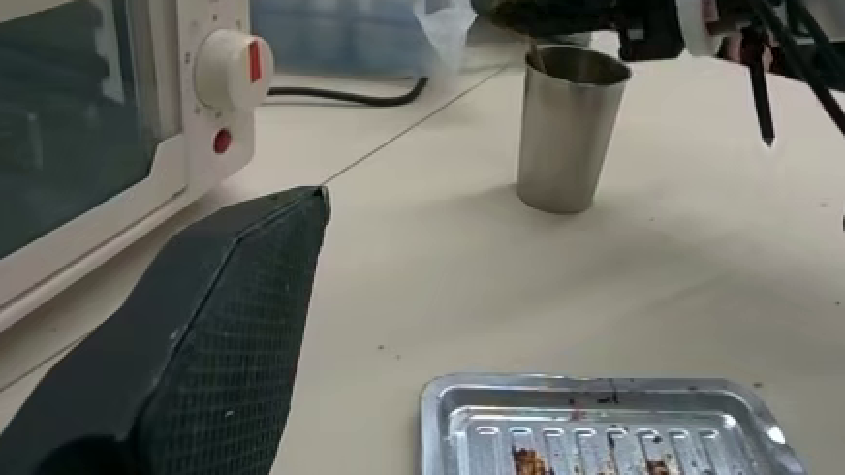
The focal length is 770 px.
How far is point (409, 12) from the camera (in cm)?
57.5
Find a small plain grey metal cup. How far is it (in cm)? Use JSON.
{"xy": [566, 128], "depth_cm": 41.3}
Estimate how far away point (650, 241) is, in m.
0.438
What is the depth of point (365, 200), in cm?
43.8
